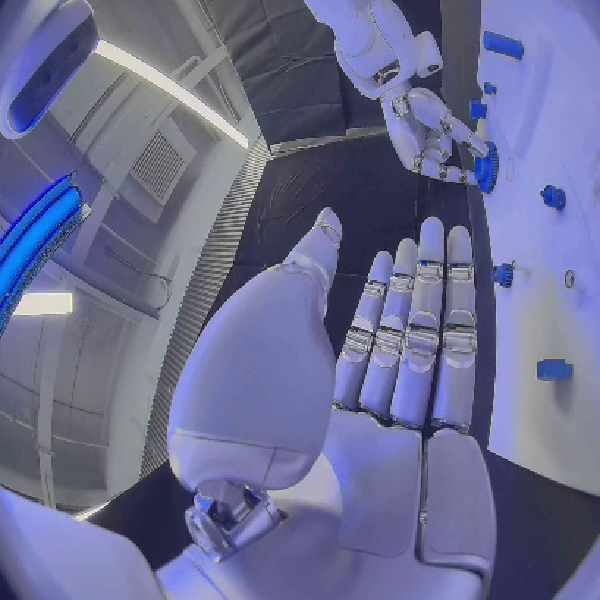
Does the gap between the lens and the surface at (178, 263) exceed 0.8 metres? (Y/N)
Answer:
Y
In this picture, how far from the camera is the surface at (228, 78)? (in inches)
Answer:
74.3 inches
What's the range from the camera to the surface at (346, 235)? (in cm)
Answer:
87.6 centimetres
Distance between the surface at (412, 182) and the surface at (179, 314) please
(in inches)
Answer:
75.9 inches
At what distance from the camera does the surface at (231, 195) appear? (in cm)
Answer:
168.2 centimetres
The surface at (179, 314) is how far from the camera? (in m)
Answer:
1.651 metres
